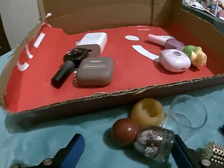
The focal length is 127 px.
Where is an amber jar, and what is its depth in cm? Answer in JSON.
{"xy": [148, 111], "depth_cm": 12.6}
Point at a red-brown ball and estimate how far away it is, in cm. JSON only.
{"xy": [125, 132], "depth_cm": 10.6}
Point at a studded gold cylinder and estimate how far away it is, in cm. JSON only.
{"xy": [217, 155], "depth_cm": 8.9}
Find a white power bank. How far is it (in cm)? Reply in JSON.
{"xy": [94, 41], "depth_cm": 19.0}
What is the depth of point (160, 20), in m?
0.303
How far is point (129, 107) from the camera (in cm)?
14.4
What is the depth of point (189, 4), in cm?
89.7
